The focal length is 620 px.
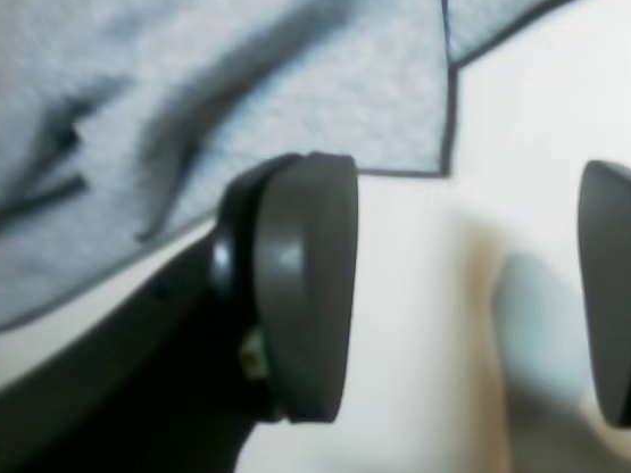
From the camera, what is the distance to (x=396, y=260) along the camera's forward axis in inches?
7.66

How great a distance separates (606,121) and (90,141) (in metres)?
0.183

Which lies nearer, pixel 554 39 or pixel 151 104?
pixel 554 39

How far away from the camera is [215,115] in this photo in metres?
0.228

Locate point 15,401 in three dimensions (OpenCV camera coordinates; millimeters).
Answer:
(-29, 16, 70)

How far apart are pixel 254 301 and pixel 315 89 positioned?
12.7 centimetres

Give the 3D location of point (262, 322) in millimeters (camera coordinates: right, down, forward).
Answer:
(-7, 12, 89)

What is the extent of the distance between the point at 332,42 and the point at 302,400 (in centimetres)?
13.2

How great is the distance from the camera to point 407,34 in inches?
7.21

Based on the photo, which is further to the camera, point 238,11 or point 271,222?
point 238,11

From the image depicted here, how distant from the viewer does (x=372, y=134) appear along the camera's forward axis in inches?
7.53

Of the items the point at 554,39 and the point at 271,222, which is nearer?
the point at 271,222

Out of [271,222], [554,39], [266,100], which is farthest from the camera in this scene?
[266,100]

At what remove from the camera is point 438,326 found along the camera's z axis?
7.38 inches

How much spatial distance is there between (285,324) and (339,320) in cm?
1.6

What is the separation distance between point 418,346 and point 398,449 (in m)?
0.036

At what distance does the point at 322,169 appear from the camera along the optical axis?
0.312 ft

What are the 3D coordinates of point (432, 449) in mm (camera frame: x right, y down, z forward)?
(37, 67, 193)

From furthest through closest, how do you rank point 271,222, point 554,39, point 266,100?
point 266,100 > point 554,39 > point 271,222

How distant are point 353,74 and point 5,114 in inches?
5.36

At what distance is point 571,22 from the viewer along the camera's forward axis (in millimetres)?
153

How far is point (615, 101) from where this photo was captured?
0.482ft

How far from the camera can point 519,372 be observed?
172 millimetres
